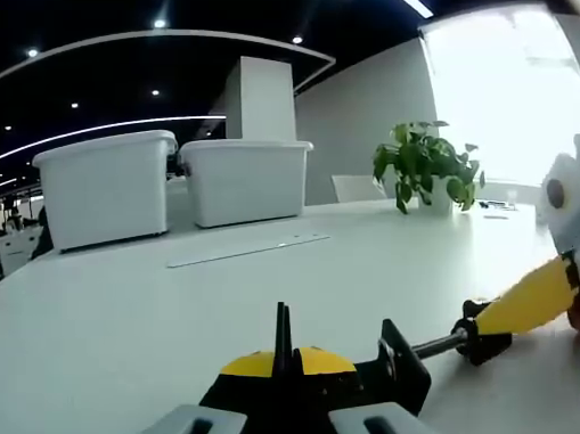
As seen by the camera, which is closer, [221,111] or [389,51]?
[389,51]

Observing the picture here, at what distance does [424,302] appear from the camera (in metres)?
0.177

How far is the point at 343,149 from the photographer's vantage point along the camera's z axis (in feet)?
11.082

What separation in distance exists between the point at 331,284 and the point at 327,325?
7.8 cm

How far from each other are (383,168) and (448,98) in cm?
199.5

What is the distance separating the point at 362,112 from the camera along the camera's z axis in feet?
9.655

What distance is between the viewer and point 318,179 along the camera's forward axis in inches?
156.46

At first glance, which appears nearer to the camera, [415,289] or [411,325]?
[411,325]

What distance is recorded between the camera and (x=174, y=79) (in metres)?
3.109

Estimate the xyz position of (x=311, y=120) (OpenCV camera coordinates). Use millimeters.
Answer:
(377, -1693, 3943)

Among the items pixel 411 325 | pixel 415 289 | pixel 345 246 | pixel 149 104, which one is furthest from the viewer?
pixel 149 104

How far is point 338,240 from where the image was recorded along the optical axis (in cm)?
42.3

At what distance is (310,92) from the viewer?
388.6 cm

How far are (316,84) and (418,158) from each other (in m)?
3.716

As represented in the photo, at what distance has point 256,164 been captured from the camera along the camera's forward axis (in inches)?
26.78

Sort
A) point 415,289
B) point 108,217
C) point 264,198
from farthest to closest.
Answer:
point 264,198
point 108,217
point 415,289

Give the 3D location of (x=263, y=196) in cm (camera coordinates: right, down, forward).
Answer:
(-7.8, -6.2, 71.7)

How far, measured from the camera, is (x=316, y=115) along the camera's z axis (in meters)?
3.824

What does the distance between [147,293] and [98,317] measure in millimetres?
70

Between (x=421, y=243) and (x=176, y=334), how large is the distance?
0.382 meters

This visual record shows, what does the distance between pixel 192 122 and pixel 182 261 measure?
5193 millimetres

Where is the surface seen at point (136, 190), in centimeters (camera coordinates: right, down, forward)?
(-39.0, -7.3, 51.8)

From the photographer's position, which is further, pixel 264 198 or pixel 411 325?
pixel 264 198
